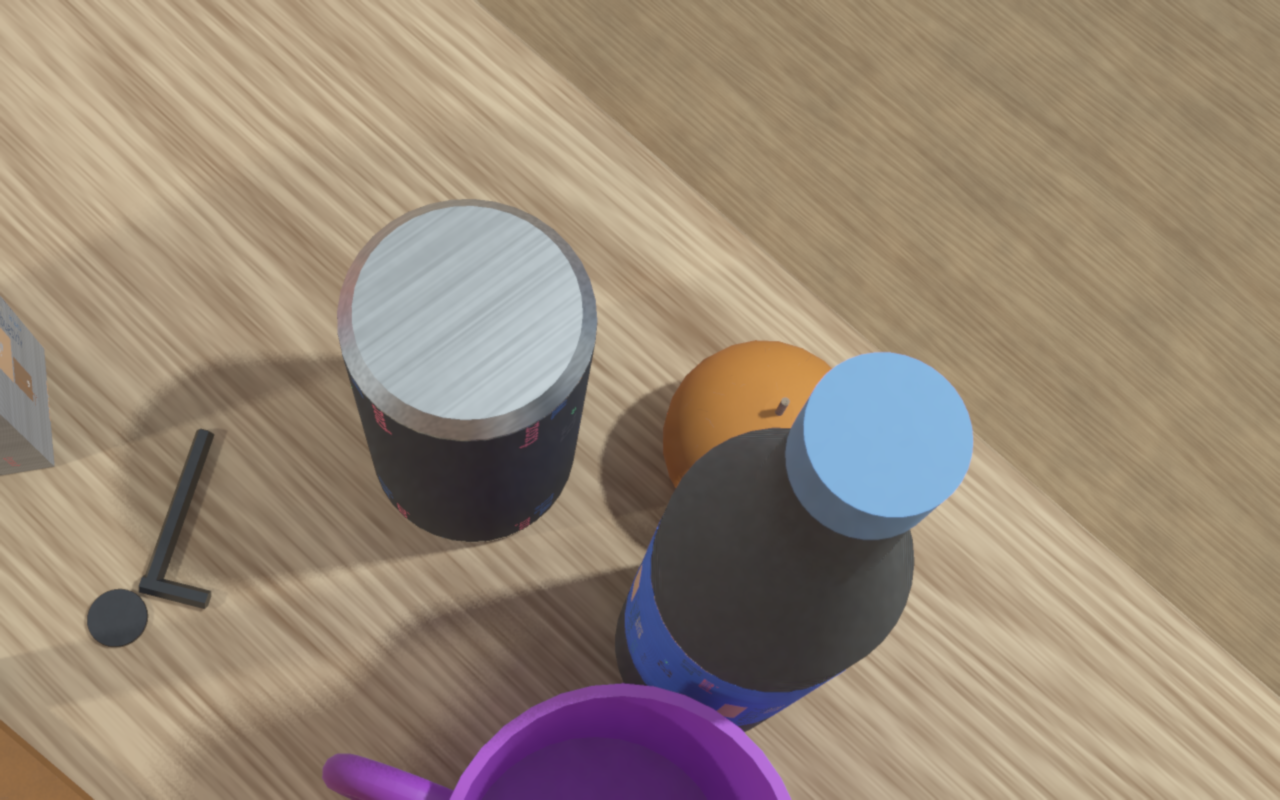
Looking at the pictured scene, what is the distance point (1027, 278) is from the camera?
123.5 centimetres

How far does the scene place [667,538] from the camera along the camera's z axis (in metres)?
0.340

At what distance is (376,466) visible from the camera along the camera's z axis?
44.9 centimetres

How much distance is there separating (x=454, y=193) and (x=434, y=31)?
6.5 cm

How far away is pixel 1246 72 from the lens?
4.329ft

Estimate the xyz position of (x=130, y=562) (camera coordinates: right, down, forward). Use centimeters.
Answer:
(-16.1, 5.1, 46.6)

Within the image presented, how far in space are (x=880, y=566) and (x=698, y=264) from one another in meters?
0.228

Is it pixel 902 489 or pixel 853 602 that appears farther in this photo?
pixel 853 602

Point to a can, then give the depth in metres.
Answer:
[469, 364], 0.369 metres

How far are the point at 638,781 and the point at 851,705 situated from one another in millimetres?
73

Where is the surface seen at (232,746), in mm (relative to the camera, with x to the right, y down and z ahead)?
(-124, 106, 452)

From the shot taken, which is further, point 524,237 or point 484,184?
point 484,184

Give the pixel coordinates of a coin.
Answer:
(117, 618)

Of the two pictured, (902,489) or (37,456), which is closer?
(902,489)

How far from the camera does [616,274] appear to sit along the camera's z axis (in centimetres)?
51.3

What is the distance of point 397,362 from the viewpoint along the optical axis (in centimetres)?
36.7

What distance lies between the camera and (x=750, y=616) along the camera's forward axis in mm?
319

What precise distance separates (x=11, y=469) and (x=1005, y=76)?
1.023 meters

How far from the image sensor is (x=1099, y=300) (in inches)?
48.59
